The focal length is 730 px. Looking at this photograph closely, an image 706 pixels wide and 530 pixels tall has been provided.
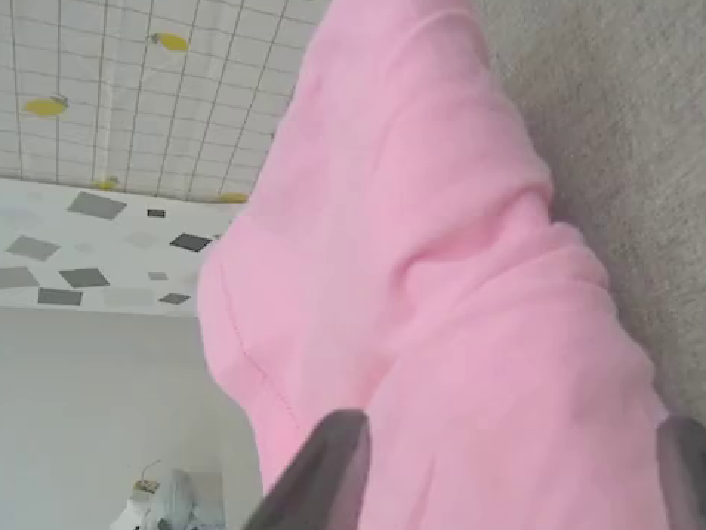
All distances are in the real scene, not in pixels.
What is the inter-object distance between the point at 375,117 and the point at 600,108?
4.9 centimetres

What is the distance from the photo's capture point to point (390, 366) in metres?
0.15

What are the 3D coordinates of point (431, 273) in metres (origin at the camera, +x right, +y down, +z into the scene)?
(0.016, 0.002, 0.146)

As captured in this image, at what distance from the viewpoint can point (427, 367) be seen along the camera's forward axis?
5.61 inches

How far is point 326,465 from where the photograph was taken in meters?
0.09

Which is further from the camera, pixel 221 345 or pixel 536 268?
pixel 221 345

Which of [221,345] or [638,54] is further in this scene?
[221,345]

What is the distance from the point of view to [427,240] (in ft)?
0.47

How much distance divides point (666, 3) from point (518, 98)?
0.05m

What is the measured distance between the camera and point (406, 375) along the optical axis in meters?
0.15

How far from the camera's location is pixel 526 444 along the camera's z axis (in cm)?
12.3

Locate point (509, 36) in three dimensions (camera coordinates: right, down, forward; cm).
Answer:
(4.2, -6.0, 19.7)

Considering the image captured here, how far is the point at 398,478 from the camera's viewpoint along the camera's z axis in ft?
0.49

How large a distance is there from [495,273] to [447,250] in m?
0.01

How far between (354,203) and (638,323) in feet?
0.22

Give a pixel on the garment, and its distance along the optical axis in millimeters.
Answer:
(459, 430), 134 millimeters

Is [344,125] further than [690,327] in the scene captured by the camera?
Yes

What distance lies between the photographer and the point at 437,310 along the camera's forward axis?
144 millimetres
